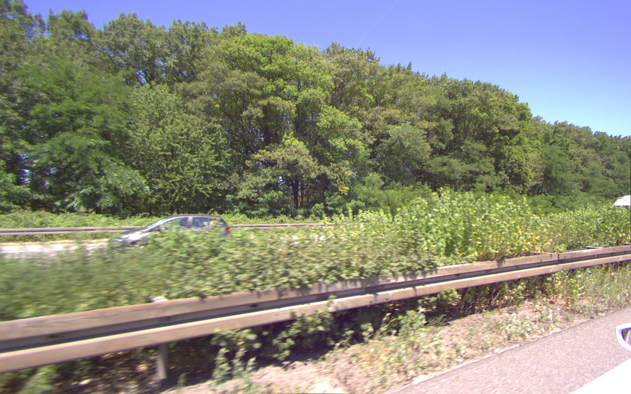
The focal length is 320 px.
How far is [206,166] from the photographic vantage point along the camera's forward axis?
2822 centimetres

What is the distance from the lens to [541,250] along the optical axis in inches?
202

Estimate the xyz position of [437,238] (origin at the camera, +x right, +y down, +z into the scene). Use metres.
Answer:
(1.67, 0.53, 4.52)

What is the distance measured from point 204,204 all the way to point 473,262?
96.4 feet

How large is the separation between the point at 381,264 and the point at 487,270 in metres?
1.98

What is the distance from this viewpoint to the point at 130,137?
2490 centimetres

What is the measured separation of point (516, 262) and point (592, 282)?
2098 millimetres

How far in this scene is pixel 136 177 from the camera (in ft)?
77.5

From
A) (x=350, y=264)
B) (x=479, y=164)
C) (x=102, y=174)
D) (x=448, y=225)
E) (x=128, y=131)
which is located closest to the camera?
(x=350, y=264)

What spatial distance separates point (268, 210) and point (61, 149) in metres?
16.0

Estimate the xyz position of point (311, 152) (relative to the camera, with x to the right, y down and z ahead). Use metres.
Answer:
(-0.73, -4.83, 35.00)

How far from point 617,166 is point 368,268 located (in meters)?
104

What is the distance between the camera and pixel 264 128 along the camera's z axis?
117ft

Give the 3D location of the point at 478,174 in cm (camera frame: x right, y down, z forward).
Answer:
(2356, -352, 4751)

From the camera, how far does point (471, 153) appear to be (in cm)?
4818

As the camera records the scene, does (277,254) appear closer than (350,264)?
Yes

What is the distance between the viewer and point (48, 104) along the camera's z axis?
21297 mm

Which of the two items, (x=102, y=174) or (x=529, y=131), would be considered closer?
(x=102, y=174)

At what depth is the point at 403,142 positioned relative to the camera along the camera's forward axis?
34687 mm

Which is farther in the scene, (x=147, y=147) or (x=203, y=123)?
(x=203, y=123)

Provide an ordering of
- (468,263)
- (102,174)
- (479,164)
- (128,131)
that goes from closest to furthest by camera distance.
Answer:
(468,263) → (102,174) → (128,131) → (479,164)

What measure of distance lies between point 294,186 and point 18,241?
32.9 m

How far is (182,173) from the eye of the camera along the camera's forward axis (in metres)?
29.8
